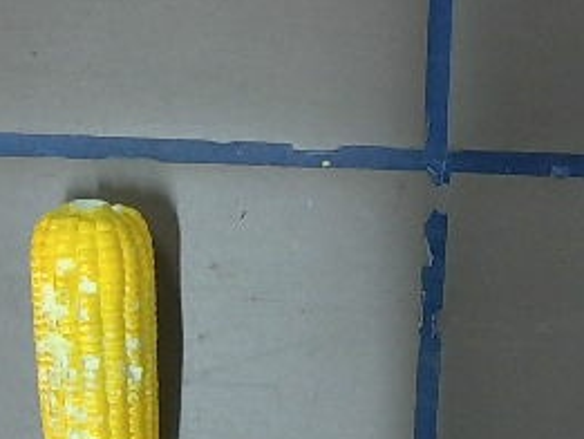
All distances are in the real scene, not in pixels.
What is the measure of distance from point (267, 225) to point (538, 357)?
0.133 meters

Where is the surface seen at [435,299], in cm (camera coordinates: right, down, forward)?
(6.3, 3.5, 45.3)

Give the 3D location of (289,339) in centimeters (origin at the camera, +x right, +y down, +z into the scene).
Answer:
(-0.1, 5.3, 46.2)

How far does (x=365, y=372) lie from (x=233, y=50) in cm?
15.3

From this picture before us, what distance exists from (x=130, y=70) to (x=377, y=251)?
131 mm

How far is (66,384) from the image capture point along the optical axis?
42.3 centimetres

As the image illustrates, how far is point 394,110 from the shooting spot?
0.440 metres

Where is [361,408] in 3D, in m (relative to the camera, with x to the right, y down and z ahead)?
(0.031, 0.085, 0.465)

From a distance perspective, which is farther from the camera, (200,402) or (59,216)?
(200,402)

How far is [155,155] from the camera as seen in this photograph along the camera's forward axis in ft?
1.484

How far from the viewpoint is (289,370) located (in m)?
0.465

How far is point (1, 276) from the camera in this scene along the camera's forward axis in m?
0.468

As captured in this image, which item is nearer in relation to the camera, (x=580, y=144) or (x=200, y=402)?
(x=580, y=144)

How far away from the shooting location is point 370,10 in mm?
433

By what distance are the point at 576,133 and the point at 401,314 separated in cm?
10.9

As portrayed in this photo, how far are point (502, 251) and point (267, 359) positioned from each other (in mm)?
115

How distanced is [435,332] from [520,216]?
2.50 inches

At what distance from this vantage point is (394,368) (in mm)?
460

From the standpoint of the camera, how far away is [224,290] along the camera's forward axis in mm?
461

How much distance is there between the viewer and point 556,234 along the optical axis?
1.454 ft
